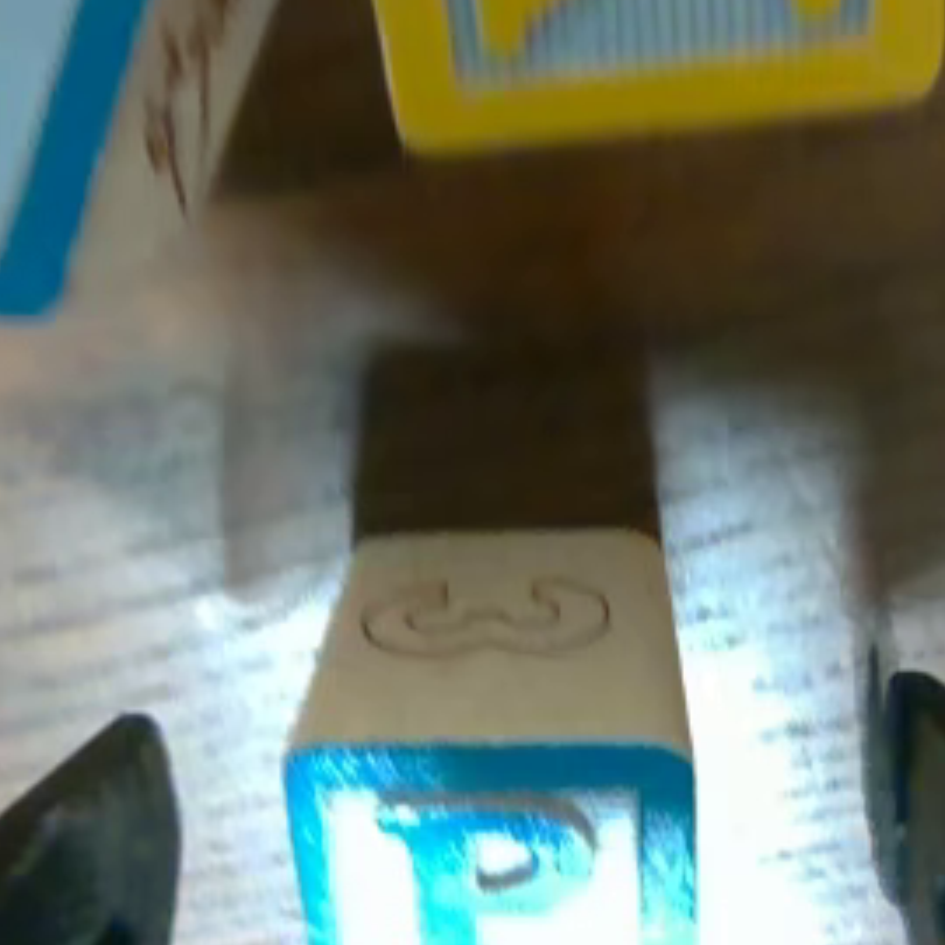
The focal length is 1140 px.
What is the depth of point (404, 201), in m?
0.10
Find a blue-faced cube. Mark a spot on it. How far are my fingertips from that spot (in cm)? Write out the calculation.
Where the fingertips would meet: at (491, 797), depth: about 9.5 cm
Blue-faced cube: at (491, 733), depth: about 8.0 cm
Forward = object depth - fingertip depth = 8.0 - 9.5 = -1.5 cm
Right of the fingertips: about 0.0 cm
Down from the fingertips: about -1.0 cm
Distance = sqrt(forward^2 + right^2 + down^2) = sqrt((-1.5)^2 + 0.0^2 + (-1.0)^2) = 1.8 cm
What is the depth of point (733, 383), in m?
0.10
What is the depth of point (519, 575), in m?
0.10
